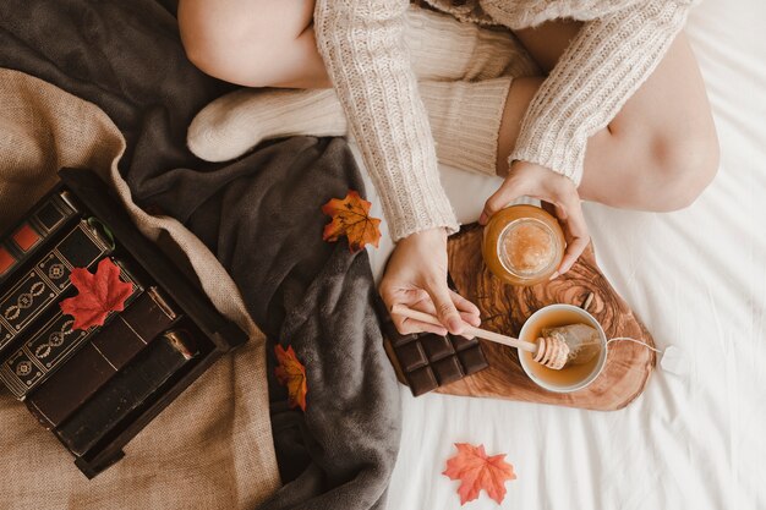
1. how long the wooden honey dipper in real life
16.8 cm.
2. How far off is the white knitted sock at (x=324, y=116) from whoever took this picture?
98.0 cm.
3. width of the wooden serving tray?
16.2 cm.
4. Let me know the depth of the wooden honey dipper.
91.5 cm.
